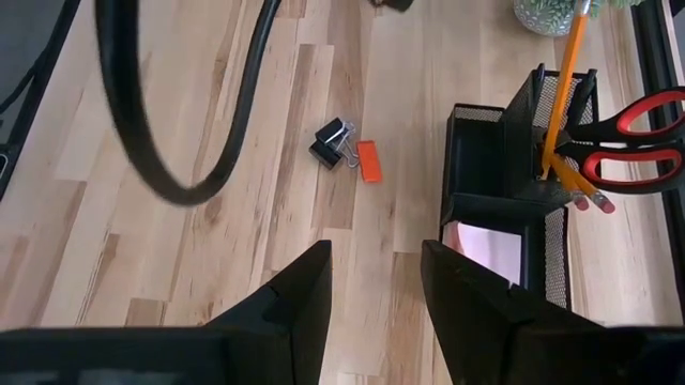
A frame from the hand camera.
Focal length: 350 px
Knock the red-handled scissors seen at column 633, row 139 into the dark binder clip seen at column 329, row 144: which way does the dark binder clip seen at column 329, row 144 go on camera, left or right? Left.
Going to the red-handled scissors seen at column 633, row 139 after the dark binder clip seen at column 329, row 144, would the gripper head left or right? Right.
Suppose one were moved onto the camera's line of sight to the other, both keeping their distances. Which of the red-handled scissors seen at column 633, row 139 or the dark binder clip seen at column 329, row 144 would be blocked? The dark binder clip.
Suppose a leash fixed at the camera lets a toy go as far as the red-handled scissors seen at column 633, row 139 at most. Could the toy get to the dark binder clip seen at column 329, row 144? No.
